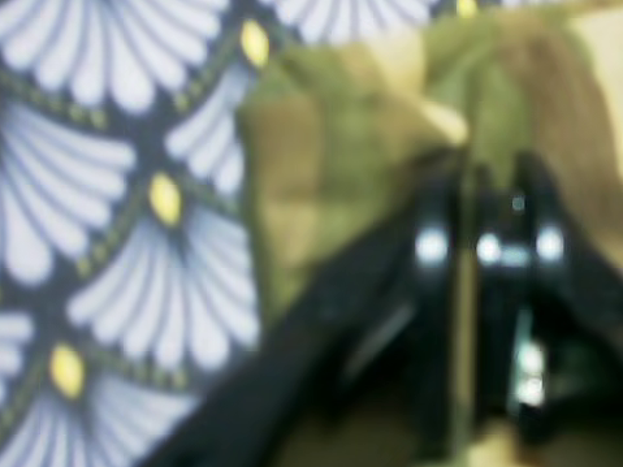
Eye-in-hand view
Q1. Is the surface at (x=68, y=255) more than 6.9 cm from where the picture was taken?
A) Yes
B) No
A1. A

Q2. The surface at (x=246, y=275) is how far from the camera?
A) 7 cm
B) 4 cm
C) 11 cm
A2. C

Q3. Tell me the distance between the camera and the surface at (x=234, y=230).
A) 7 cm
B) 4 cm
C) 11 cm
D) 2 cm
A3. C

Q4. What depth would a depth sensor at the camera report for the surface at (x=86, y=363)?
A) 11 cm
B) 22 cm
A4. A

Q5. What's the distance from my viewpoint to the surface at (x=173, y=457)?
A) 7 cm
B) 17 cm
C) 28 cm
D) 11 cm
A5. A

Q6. In this picture, how far from the camera is the surface at (x=22, y=43)?
A) 11 cm
B) 3 cm
C) 6 cm
A6. A

